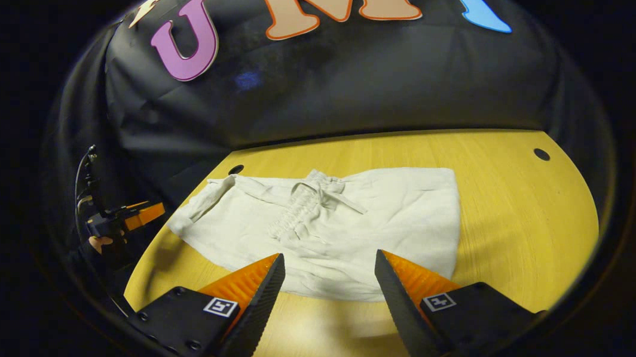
depth at pixel (190, 144) ... 0.595m
pixel (305, 161) z distance from camera ... 0.497m
pixel (369, 33) camera distance ... 0.292m
